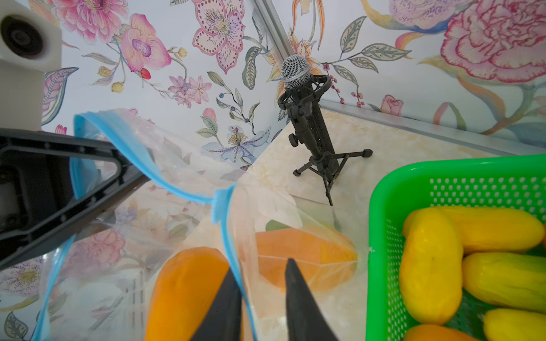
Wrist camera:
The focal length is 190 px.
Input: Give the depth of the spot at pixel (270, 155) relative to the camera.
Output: 57.3 centimetres
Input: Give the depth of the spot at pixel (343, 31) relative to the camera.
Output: 38.7 centimetres
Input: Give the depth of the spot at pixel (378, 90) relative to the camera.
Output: 42.8 centimetres
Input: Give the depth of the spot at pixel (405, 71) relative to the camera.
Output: 34.7 centimetres
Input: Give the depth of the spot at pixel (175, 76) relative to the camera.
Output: 46.2 centimetres
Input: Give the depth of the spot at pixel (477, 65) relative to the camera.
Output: 26.8 centimetres
